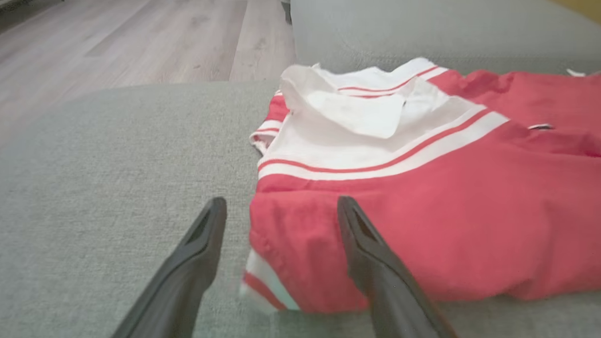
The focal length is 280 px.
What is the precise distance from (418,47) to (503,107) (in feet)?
0.813

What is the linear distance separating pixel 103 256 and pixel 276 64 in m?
1.165

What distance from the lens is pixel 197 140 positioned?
203 mm

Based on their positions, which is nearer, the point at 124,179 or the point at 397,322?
the point at 397,322

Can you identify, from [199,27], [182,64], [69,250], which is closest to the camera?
[69,250]

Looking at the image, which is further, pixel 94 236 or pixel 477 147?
pixel 477 147

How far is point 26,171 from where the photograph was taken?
0.610ft

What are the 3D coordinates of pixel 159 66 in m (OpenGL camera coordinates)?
(-0.598, 0.434, -1.167)

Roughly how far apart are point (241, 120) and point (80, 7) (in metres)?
2.495

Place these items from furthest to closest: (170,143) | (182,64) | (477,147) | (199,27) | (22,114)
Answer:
(199,27) → (182,64) → (22,114) → (170,143) → (477,147)

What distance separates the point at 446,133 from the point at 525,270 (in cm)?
8.5

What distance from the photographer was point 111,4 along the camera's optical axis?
1.929 m

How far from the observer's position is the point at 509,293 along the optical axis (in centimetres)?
11.7

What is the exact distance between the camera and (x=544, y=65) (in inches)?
17.41

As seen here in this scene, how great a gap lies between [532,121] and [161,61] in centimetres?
134.4

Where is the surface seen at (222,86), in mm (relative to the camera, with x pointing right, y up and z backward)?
(-81, 85, -288)

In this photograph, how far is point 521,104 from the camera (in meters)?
0.228

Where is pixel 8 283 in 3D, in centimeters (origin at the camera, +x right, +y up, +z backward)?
(-14.4, -5.6, -11.9)

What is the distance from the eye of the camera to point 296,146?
0.166 metres

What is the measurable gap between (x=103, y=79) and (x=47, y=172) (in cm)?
114.8

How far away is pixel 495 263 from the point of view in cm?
10.9

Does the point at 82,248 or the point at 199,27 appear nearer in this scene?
the point at 82,248

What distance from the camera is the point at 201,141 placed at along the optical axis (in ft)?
0.658
